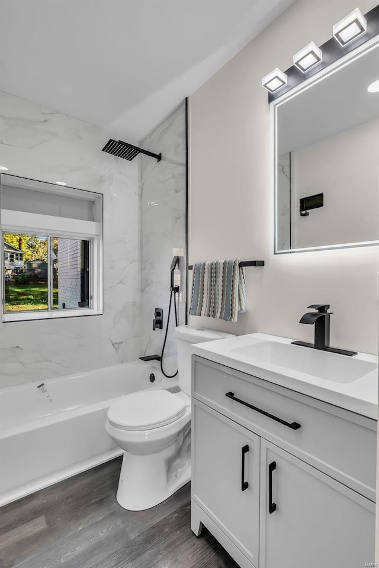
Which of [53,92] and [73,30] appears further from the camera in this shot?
[53,92]

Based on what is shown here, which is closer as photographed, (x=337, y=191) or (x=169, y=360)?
(x=337, y=191)

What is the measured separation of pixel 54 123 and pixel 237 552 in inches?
121

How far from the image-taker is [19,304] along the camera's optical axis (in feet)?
7.97

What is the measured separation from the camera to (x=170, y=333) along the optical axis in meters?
2.46

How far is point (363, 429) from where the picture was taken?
723 mm

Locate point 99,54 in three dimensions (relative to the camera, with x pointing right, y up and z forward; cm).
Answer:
(-59, 150, 185)

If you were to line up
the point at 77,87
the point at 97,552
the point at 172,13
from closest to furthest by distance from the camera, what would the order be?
1. the point at 97,552
2. the point at 172,13
3. the point at 77,87

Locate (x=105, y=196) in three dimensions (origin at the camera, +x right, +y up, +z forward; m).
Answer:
(-0.81, 0.84, 2.71)

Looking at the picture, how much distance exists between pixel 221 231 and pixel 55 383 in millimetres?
1821

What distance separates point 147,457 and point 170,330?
105 centimetres

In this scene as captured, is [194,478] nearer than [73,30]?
Yes

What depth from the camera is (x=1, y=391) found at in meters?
2.13

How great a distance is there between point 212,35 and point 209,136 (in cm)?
55

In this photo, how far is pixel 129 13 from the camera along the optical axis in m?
1.57

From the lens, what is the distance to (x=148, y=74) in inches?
79.7

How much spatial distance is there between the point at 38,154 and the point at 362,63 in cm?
231

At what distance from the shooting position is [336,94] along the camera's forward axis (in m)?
1.31

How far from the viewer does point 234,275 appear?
167 cm

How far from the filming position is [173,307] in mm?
2416

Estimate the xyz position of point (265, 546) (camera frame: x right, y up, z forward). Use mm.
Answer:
(266, -922, 990)

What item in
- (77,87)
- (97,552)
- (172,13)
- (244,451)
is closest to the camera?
(244,451)

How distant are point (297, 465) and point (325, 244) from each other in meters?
0.93
